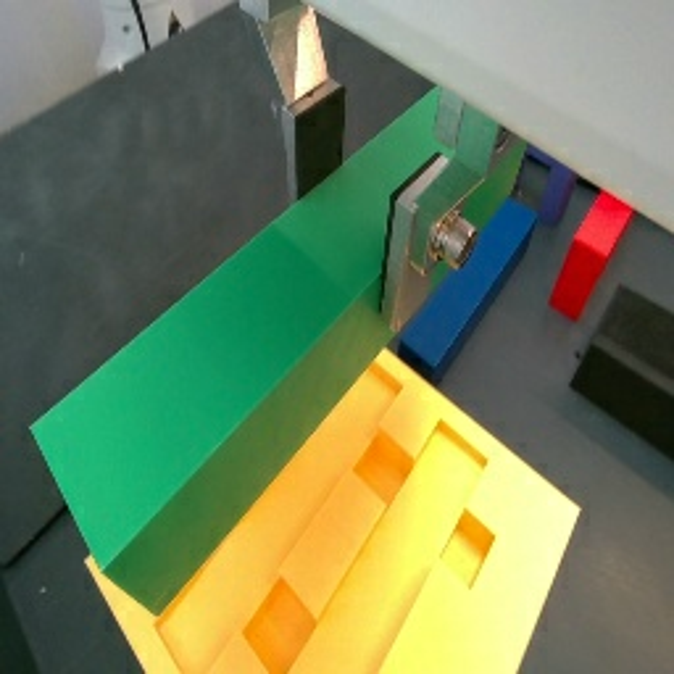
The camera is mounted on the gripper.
How far does the spot at x=583, y=488 lie from the point of view of this shot, in millimeters? A rough figure will do. 329
When you look at this picture and think about how far things are from the camera, which would you say is nearer, the spot at x=235, y=609 or the spot at x=617, y=275? spot at x=235, y=609
In this image, is the spot at x=53, y=188 over 700 millimetres away from the camera? Yes or no? No
Depth to the spot at x=246, y=422, please. [millimeters] A rough figure will do. 115
Between the spot at x=617, y=275 and the spot at x=488, y=285, how far is it, in millimeters? A rough figure will do. 167
The spot at x=488, y=285 or the spot at x=377, y=609, which one's closer? spot at x=377, y=609
How far off is the spot at x=235, y=609 from the spot at x=377, y=609, in millimeters? A rough figure will do. 89
how far is the spot at x=53, y=188 from the spot at x=583, y=488 in real life
[millimeters] A rough figure will do. 469
